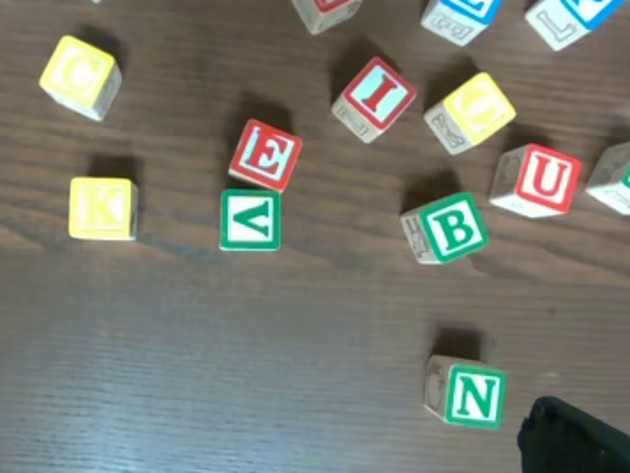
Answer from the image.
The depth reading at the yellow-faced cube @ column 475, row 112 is 300 mm.
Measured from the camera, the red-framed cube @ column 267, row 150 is 294 mm away.
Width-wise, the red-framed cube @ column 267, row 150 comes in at 30 mm.
